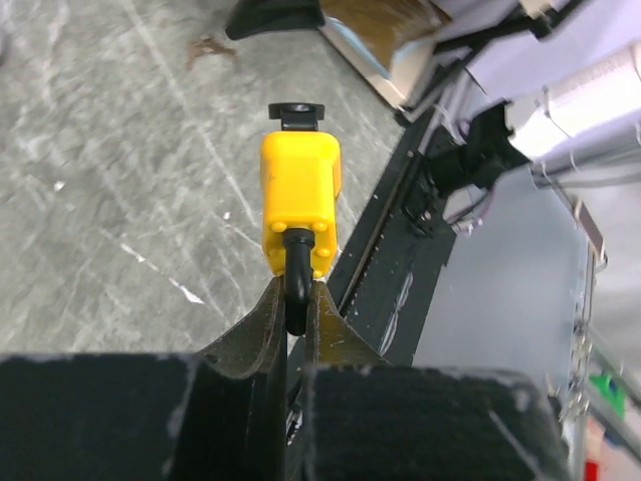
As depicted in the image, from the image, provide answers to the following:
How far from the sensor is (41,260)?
293mm

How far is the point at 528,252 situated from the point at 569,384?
0.823 ft

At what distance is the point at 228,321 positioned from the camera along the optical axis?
36.8 centimetres

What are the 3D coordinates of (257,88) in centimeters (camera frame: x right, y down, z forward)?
(-7.2, -17.4, 45.1)

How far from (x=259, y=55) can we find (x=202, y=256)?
0.255 metres

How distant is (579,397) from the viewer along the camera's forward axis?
0.706m

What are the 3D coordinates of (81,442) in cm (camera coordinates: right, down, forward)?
(-1.9, 1.6, 3.1)

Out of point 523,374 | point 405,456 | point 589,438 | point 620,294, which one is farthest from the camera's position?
point 620,294

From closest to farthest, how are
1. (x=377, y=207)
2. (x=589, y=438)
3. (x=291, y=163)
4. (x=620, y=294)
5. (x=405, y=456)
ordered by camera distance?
1. (x=405, y=456)
2. (x=291, y=163)
3. (x=377, y=207)
4. (x=589, y=438)
5. (x=620, y=294)

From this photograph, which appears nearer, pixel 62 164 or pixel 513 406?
pixel 513 406

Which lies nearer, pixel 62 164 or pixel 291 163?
pixel 291 163

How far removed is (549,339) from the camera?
71.0 cm

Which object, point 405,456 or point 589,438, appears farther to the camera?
point 589,438

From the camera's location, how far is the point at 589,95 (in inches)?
16.01

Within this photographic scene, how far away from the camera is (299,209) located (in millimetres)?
121

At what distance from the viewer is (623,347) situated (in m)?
1.333

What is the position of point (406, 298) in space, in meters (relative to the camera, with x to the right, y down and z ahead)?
(0.111, 0.075, 0.508)

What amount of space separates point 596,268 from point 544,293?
303 mm

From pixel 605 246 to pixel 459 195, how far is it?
0.682m

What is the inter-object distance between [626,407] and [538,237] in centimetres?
43.1

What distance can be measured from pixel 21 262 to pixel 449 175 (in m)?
0.501

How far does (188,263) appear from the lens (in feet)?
1.176

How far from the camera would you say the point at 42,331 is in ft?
0.932
